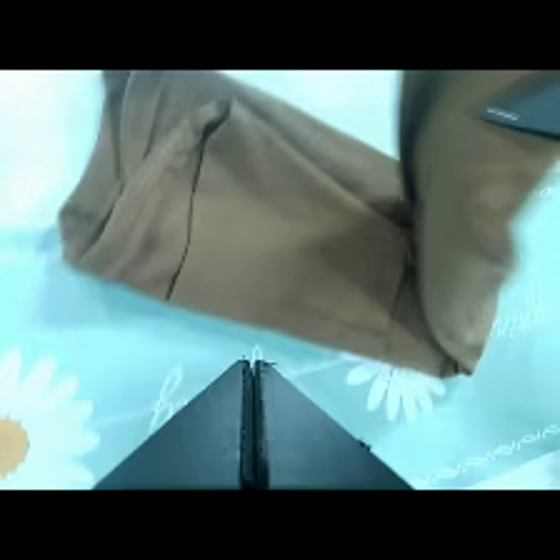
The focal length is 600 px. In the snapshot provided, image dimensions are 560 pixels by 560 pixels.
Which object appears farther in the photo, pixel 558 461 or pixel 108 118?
pixel 558 461

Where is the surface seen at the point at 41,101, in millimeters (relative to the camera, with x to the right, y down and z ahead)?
(-145, -125, 397)

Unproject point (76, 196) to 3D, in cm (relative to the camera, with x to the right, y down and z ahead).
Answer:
(-12.3, -6.2, 39.9)

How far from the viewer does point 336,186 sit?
0.493m

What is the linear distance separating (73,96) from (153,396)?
0.689 ft

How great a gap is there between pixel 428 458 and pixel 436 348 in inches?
3.67

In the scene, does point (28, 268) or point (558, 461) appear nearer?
point (28, 268)

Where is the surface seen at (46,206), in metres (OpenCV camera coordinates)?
(-0.139, -0.054, 0.389)

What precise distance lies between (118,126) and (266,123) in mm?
115

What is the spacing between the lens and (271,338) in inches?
17.62

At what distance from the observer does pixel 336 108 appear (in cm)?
50.7

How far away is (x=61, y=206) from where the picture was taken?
15.49 inches

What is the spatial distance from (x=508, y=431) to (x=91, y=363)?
38.0 cm

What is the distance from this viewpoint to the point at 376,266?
502 millimetres

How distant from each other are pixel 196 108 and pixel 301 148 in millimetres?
90

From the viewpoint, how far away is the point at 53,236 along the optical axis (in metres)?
0.388

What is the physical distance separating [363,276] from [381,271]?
0.71 inches

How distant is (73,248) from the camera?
393 millimetres

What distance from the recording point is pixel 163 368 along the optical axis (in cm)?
40.7

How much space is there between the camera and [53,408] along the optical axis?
1.217 feet
